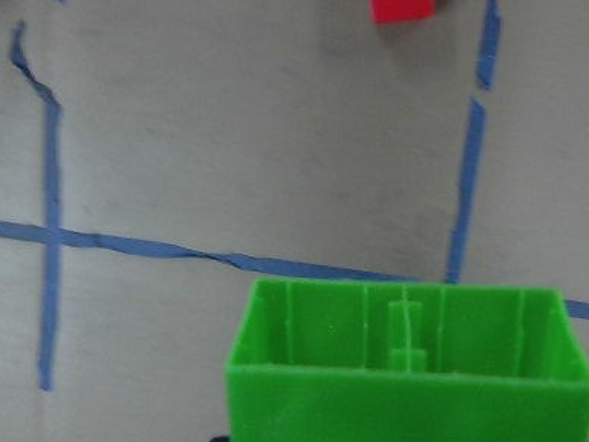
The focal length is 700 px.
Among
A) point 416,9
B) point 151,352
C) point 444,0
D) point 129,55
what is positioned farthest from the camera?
point 151,352

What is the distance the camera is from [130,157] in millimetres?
413

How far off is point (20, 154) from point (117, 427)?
0.181 meters

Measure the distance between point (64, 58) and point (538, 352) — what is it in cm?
34.1

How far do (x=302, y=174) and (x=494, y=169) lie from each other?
11.0 centimetres

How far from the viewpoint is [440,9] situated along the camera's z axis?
0.374 m

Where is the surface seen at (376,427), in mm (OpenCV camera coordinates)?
(14, 35, 119)

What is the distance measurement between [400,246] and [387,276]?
0.020 metres

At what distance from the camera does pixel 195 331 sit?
43.7 centimetres

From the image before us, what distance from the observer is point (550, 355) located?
13.1cm

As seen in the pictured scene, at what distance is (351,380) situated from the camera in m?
0.116

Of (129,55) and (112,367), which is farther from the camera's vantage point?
(112,367)

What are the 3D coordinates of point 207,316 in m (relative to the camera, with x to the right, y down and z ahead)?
(-0.053, 0.058, 0.433)

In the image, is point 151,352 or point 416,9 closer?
point 416,9

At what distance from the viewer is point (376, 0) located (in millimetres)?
348

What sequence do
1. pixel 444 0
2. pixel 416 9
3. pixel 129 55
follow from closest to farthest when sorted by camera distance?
pixel 416 9 < pixel 444 0 < pixel 129 55

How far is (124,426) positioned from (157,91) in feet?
0.704

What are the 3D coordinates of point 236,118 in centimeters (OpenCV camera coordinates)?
(-3.3, -5.8, 40.1)

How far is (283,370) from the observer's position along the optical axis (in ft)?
0.387

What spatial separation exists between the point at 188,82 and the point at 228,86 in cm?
2.3

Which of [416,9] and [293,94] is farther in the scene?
[293,94]

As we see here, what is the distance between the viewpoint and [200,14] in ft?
1.271

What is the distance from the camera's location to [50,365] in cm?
45.3
